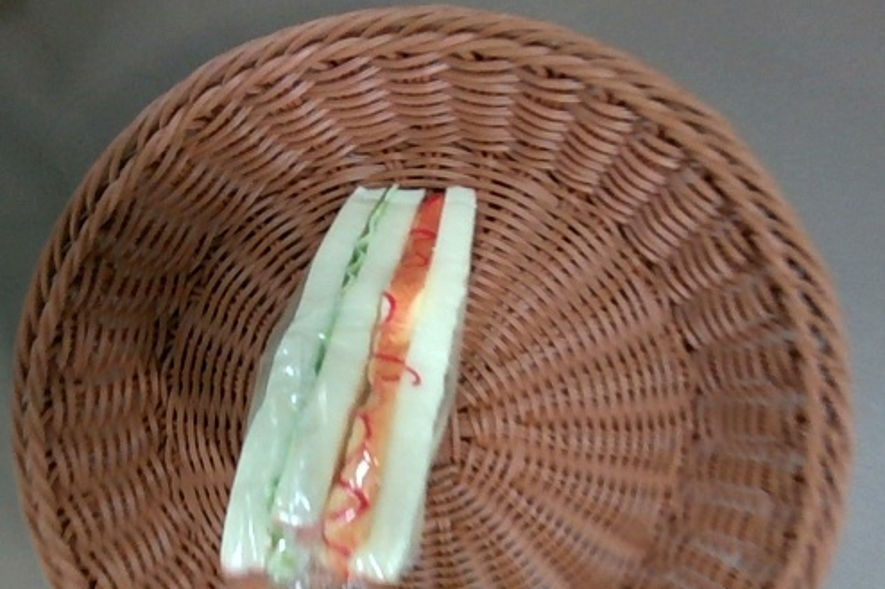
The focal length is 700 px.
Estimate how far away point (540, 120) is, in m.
0.24
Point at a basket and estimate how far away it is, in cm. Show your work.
Position in the image: (635, 385)
Edges: (27, 521), (822, 273)
Apparent size = sqrt((822 - 27)^2 + (521 - 273)^2) = 833 px
Physical size ≈ 29.3 cm
Depth = focal length * physical size / apparent size = 700 * 29.3 / 833 = 24.6 cm
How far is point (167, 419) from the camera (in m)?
0.29
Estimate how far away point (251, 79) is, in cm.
22.7
